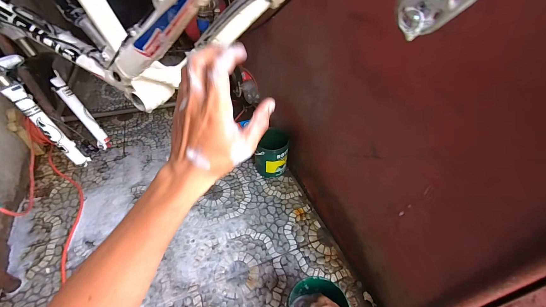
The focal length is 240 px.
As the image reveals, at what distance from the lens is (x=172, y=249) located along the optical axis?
3.113 ft

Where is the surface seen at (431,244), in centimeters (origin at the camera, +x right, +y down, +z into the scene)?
(37.3, 21.4, 56.1)

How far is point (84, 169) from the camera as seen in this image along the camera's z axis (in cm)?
121.1

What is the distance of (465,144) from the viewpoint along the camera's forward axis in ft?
1.34

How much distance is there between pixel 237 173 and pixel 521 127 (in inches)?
42.47

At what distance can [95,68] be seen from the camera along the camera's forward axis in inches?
18.52

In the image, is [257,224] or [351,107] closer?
[351,107]

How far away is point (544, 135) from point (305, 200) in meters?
0.93

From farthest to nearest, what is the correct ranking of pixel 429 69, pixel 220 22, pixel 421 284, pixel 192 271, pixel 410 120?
pixel 192 271, pixel 421 284, pixel 410 120, pixel 429 69, pixel 220 22

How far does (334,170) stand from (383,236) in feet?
0.91

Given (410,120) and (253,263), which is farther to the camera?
(253,263)

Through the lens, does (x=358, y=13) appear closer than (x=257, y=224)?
Yes

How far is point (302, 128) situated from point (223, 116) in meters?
0.82

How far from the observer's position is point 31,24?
0.50 meters

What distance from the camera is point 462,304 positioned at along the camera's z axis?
472mm

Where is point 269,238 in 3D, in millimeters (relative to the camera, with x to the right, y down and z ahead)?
(-16, 354, 985)

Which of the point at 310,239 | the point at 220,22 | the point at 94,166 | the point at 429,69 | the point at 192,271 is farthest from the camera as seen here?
the point at 94,166

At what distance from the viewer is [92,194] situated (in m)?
1.10

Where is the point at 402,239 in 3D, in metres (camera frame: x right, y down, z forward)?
(0.353, 0.234, 0.645)

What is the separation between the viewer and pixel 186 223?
1.03 m

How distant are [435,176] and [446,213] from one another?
0.263 feet

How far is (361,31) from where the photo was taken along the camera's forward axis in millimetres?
636

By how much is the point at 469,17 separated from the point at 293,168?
0.92 m
